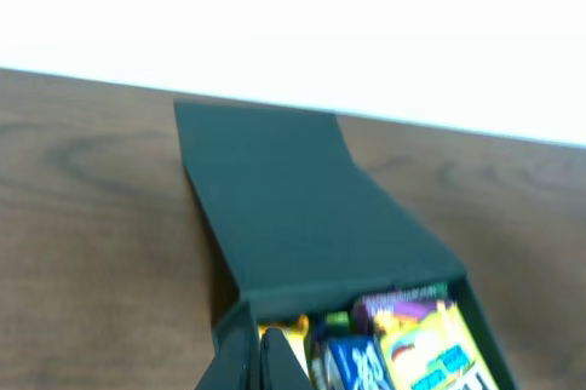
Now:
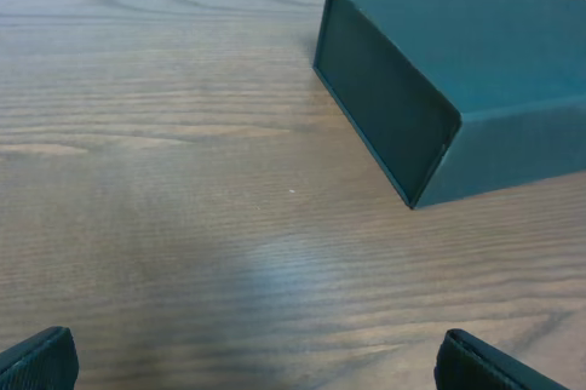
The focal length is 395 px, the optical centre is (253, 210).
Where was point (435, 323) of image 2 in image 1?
out of view
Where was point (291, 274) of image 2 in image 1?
out of view
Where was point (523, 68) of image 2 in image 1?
out of view
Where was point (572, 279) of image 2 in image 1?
out of view
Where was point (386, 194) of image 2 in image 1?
out of view
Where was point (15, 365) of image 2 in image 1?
on the gripper
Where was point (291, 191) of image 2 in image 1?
out of view
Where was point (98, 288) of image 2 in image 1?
out of view
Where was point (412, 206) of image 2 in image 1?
out of view
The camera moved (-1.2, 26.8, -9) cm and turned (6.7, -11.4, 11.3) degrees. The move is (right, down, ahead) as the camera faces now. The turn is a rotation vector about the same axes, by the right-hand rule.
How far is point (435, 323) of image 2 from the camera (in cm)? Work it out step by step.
Match in image 1: out of view, so can't triangulate
Depth by eye ≈ 22.4 cm
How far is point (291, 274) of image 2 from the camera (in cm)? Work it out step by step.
Match in image 1: out of view, so can't triangulate
Depth by eye ≈ 23.8 cm
